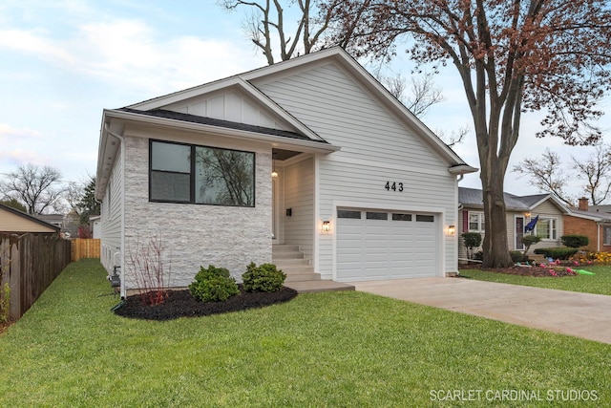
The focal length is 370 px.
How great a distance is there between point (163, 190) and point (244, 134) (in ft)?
6.74

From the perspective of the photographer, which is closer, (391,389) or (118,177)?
(391,389)

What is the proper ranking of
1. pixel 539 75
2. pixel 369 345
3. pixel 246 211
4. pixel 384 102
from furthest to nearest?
pixel 539 75, pixel 384 102, pixel 246 211, pixel 369 345

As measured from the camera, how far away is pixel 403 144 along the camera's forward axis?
1141 cm

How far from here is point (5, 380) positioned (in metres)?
3.46

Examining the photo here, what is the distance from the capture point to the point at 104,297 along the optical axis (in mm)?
7488

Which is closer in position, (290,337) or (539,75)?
(290,337)

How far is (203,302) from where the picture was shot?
6.57 metres

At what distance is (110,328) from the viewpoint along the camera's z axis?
5.21 metres

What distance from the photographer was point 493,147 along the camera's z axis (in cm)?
1467

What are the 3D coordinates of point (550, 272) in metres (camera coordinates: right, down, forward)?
(8.41, 2.36, 12.73)

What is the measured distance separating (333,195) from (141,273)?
16.6 ft

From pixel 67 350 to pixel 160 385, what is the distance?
1.77 meters

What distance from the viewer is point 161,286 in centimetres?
740

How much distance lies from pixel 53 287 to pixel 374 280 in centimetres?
845

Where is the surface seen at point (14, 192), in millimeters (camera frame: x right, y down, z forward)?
(-36563, -1441, 46625)

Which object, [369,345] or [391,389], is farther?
[369,345]

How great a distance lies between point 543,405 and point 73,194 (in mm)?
55717

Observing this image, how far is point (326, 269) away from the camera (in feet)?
32.0

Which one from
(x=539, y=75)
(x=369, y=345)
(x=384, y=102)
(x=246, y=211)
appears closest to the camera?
(x=369, y=345)

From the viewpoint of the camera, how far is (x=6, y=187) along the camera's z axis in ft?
150

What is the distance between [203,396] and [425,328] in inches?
130

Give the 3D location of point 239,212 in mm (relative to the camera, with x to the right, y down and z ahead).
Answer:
(-1491, 193, 8328)
